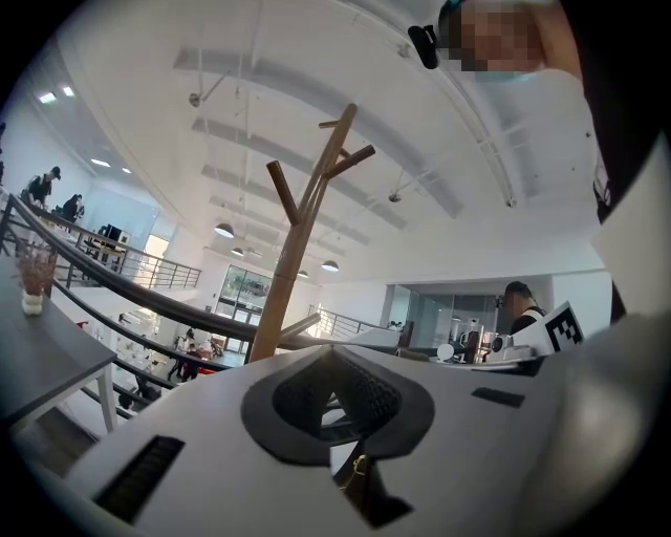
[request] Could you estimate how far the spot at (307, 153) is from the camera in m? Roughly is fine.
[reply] roughly 2.7 meters
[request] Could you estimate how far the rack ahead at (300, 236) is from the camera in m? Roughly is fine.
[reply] roughly 0.2 meters
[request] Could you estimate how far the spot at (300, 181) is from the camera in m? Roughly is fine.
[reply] roughly 3.4 meters
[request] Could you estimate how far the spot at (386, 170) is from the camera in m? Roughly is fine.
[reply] roughly 2.5 meters
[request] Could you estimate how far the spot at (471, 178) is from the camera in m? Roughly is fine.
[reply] roughly 2.0 meters
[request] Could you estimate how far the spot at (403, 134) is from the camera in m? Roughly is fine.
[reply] roughly 1.8 meters
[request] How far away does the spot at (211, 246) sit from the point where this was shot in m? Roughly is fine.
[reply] roughly 5.4 meters
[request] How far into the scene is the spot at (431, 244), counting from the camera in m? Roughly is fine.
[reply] roughly 3.5 meters
